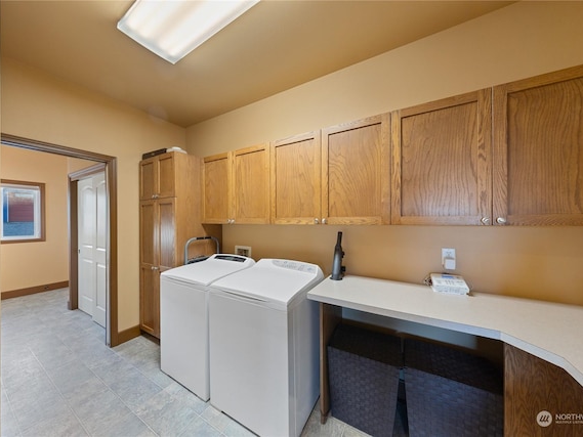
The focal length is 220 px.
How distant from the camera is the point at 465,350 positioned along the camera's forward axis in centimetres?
156

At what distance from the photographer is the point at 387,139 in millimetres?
1526

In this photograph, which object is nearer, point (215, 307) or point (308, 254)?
point (215, 307)

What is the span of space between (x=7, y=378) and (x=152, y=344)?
43.1 inches

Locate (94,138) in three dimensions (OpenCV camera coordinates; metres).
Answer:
(-2.04, -0.83, 2.25)

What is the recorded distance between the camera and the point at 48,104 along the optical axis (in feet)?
6.41

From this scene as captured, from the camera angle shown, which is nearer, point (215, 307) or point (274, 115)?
point (215, 307)

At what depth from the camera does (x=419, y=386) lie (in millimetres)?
1355

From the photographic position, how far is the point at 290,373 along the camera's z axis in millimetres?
1377

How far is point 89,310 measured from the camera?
10.1ft

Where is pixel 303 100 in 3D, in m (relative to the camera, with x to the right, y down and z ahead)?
(0.11, -1.14, 2.19)

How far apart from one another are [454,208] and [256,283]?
1.36 metres

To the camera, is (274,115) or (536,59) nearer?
(536,59)

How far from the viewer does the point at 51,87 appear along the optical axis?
1.97m

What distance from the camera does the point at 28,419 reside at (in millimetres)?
1532

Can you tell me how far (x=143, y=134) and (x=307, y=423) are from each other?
3255mm

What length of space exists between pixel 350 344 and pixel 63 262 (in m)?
5.50

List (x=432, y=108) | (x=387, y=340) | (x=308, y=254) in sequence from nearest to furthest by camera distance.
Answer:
(x=432, y=108) → (x=387, y=340) → (x=308, y=254)

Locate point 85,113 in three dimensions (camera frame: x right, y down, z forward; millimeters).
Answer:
(-2070, -1058, 2186)

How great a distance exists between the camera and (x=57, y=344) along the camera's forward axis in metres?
2.40

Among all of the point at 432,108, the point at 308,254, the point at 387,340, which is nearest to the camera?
the point at 432,108

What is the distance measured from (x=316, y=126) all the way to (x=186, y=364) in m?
2.35

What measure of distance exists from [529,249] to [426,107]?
1085mm
